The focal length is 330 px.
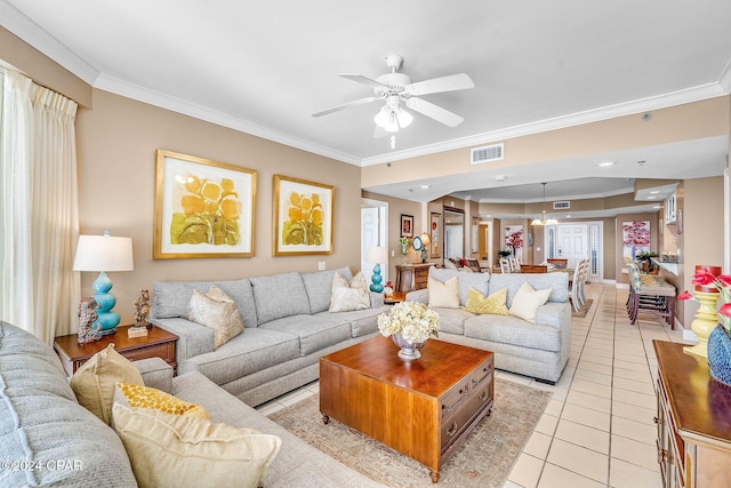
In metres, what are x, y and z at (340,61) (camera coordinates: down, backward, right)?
(-1.34, -2.40, -0.18)

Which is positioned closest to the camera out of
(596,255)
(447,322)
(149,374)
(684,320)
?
(149,374)

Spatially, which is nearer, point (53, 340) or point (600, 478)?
point (600, 478)

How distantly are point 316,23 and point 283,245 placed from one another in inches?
104

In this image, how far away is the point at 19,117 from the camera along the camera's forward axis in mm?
2133

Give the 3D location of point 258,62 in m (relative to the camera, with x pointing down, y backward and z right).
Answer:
(-1.36, -2.44, -0.80)

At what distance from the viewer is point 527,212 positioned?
34.3ft

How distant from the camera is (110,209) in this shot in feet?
9.10

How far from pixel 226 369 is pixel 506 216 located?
34.1ft

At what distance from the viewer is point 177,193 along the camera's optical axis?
10.4ft

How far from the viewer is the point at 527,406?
2.69 m

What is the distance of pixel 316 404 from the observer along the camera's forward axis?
2.71 metres

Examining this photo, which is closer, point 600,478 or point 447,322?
point 600,478

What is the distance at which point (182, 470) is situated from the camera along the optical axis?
2.71 feet

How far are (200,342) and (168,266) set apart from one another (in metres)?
1.09

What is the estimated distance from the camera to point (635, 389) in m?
3.00

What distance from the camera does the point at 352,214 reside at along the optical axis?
5.13 metres

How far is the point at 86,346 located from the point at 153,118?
2.02 m

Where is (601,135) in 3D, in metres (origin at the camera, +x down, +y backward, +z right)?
(-1.09, -3.27, 2.36)

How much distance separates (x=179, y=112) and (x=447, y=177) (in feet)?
10.6

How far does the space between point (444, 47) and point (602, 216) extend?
1078cm

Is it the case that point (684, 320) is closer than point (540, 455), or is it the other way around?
point (540, 455)

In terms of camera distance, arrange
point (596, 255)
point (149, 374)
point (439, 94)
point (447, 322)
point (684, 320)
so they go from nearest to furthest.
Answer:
point (149, 374) < point (439, 94) < point (447, 322) < point (684, 320) < point (596, 255)
